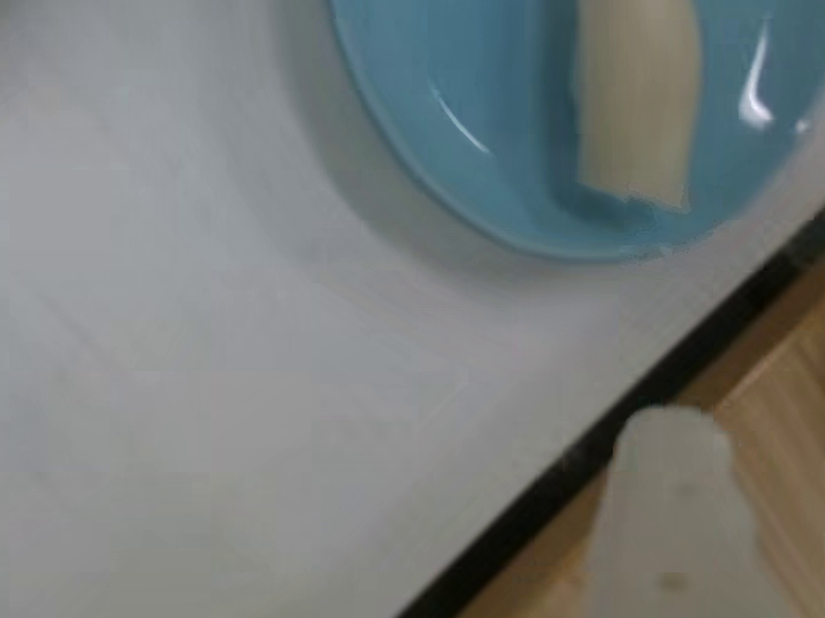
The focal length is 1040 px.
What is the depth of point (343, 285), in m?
0.355
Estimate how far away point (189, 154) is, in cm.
32.7
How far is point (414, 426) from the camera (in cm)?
37.3
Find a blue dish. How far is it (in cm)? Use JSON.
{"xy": [428, 10], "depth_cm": 34.6}
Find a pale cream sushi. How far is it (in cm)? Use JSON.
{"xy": [634, 49], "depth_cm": 34.1}
